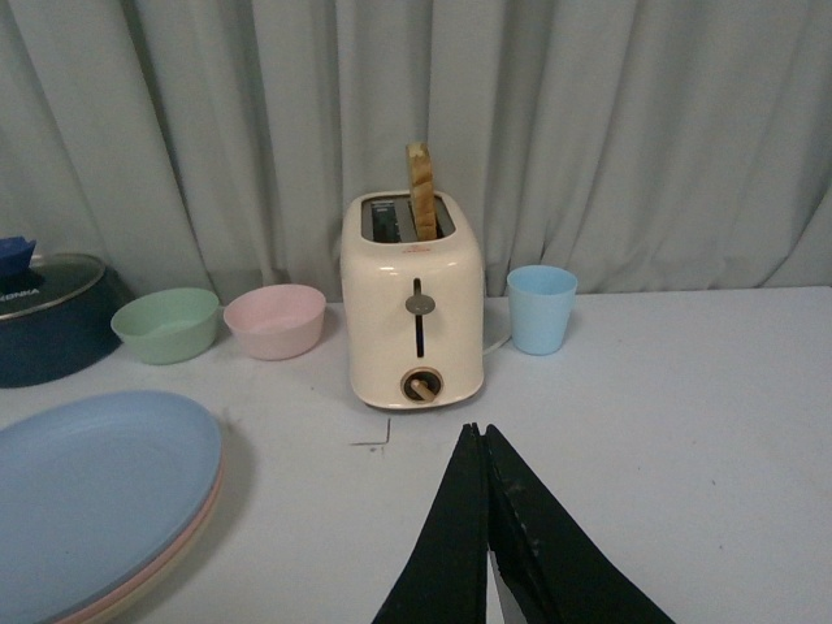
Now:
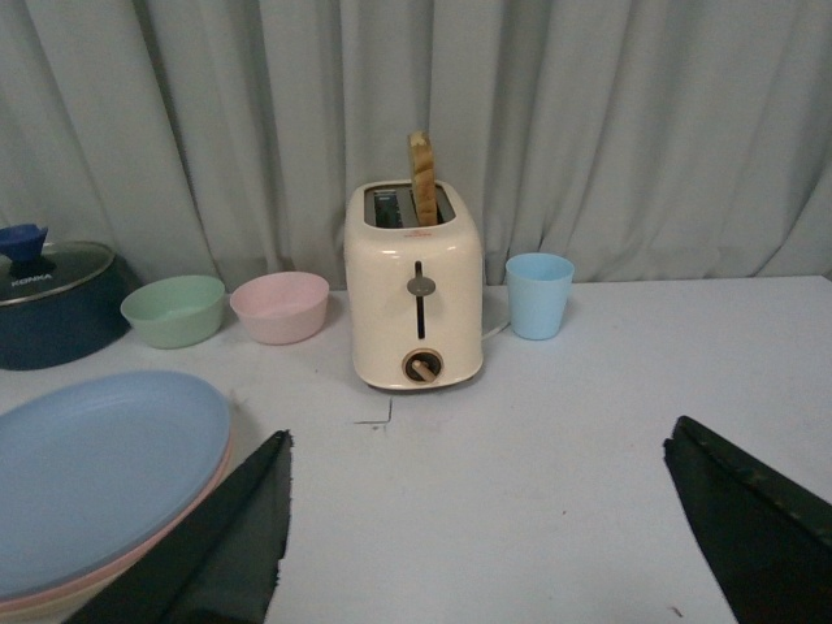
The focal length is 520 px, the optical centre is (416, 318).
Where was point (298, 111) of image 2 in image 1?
[293, 120]
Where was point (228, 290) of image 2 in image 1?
[222, 303]
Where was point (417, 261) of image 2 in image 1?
[416, 278]
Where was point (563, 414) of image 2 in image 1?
[567, 434]
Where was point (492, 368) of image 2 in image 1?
[493, 385]
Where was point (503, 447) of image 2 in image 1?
hidden
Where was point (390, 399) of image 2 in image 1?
[389, 419]
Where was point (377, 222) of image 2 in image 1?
[375, 236]
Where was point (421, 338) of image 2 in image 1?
[420, 357]
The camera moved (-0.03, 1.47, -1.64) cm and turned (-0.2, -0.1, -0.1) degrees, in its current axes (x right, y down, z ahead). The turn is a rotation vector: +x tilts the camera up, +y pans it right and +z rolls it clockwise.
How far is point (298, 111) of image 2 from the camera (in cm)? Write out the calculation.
Same point in image 1: (293, 120)
Lens distortion: small
With the camera's turn undone = (293, 120) rotated by (0.2, 0.1, 0.1) degrees = (294, 118)
Parallax in y = 118 - 111 = 7 px, too small to triangulate
Depth: about 57.6 cm
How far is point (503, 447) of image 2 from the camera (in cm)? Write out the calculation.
Same point in image 1: hidden, so can't triangulate
Depth: about 45.7 cm
